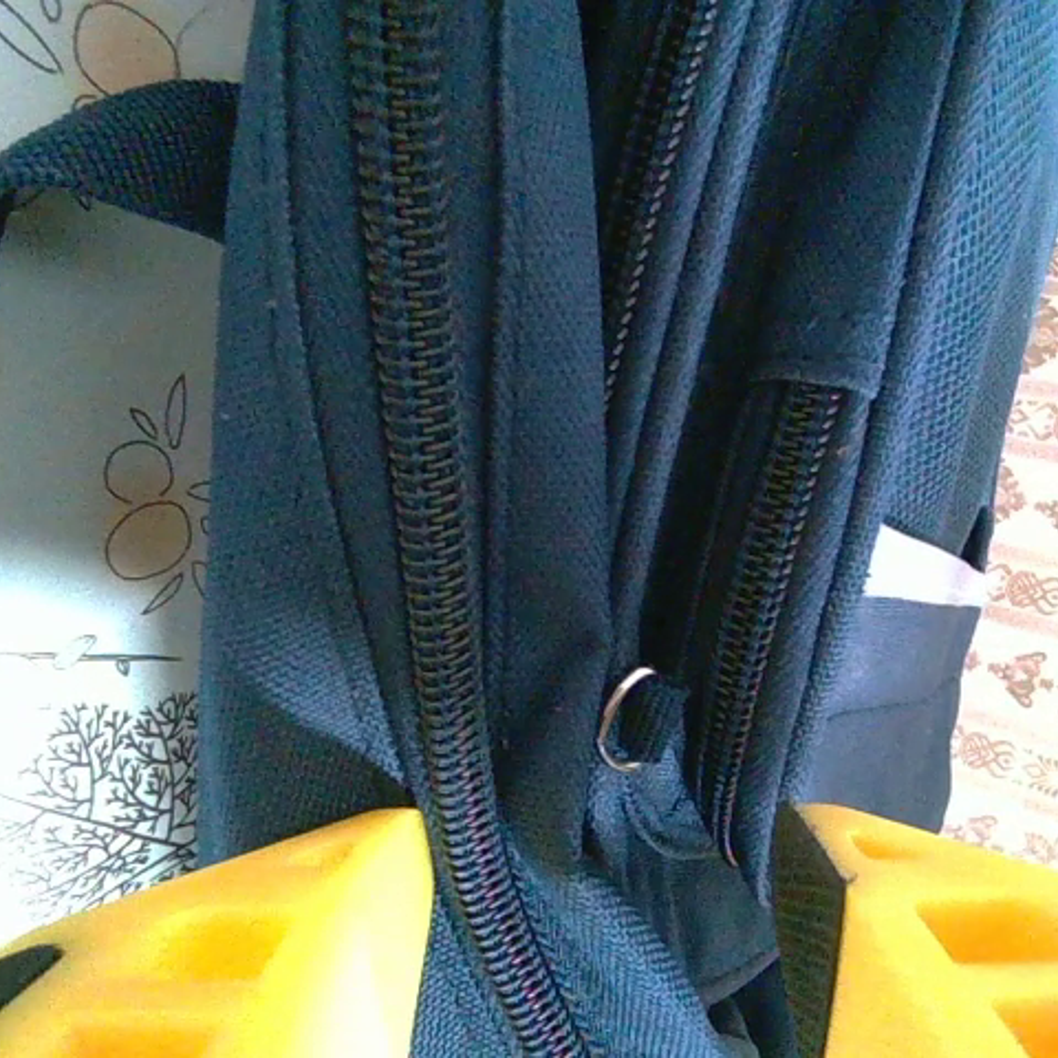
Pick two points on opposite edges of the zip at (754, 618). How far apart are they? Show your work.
Actual span ≈ 5.6 cm
Edges: (706, 823), (811, 385)
Apparent span = √((811 - 706)² + (823 - 385)²) = 450 px
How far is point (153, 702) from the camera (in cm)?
12.7
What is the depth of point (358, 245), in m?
0.079
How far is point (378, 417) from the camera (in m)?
0.082
